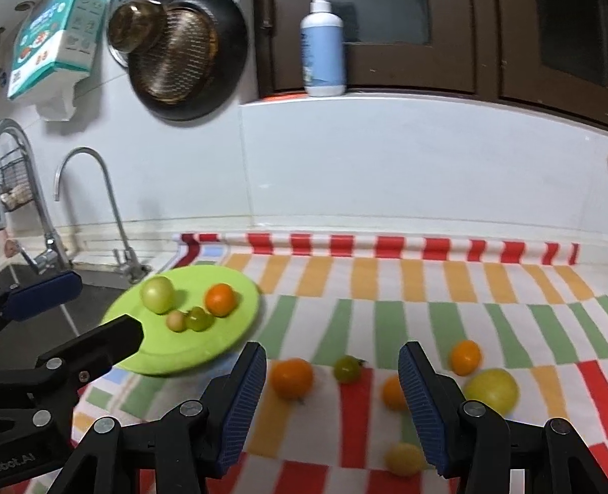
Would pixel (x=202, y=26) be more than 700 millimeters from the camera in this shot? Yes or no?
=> No.
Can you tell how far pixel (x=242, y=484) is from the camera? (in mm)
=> Looking through the camera, pixel (x=242, y=484) is about 189 millimeters away.
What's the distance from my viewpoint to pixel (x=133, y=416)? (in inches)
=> Pixel (x=133, y=416) appears at a camera distance of 9.6 inches.
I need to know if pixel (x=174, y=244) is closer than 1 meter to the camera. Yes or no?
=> Yes.
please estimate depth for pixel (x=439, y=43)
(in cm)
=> In camera coordinates, pixel (x=439, y=43) has a depth of 39.0 centimeters.
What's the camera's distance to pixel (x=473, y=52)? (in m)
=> Measured from the camera, pixel (x=473, y=52) is 0.381 meters away.
